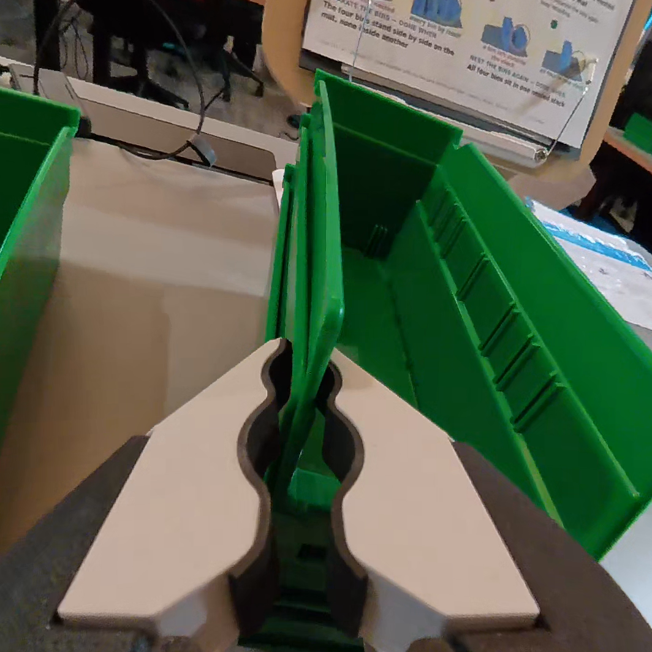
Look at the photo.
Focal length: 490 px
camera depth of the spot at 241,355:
34.5 centimetres
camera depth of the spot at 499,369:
21.3 centimetres
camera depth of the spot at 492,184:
28.1 centimetres
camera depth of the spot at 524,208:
24.8 centimetres
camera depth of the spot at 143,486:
7.9 centimetres
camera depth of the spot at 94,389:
27.9 centimetres
